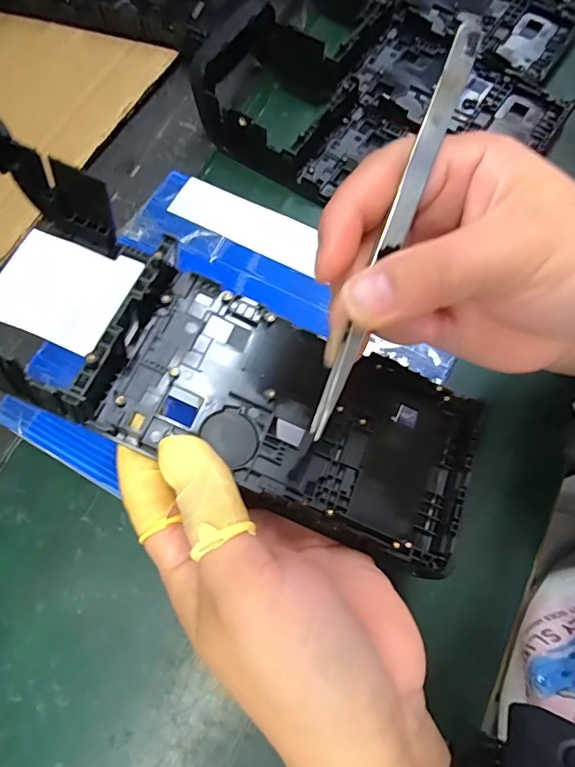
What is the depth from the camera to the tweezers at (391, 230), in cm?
15.3
